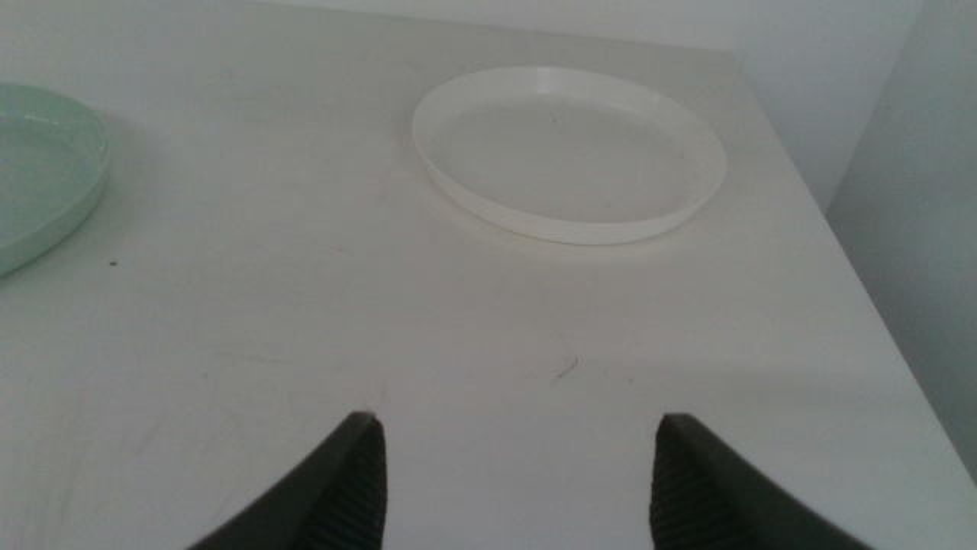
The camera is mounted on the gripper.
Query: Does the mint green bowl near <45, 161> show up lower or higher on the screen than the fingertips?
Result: Higher.
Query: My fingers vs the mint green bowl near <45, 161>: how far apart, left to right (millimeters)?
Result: Left by 249 millimetres.
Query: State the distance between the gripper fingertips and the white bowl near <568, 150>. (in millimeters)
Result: ~344 millimetres.
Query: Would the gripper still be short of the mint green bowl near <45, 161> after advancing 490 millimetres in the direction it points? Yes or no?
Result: No.
